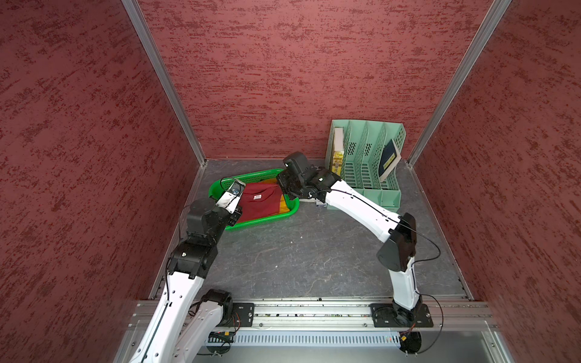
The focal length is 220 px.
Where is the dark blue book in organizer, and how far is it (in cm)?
(390, 156), 104.7 cm
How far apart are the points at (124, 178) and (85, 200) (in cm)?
14.8
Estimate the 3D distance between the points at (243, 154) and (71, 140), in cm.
75.0
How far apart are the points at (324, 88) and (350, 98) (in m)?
0.13
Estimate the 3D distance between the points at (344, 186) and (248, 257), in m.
0.54
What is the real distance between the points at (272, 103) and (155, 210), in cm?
66.1
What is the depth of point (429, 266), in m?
0.87
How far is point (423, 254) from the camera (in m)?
0.90
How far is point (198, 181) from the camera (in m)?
1.18
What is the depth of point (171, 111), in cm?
98.2
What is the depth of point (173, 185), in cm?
99.6
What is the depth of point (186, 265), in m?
0.47
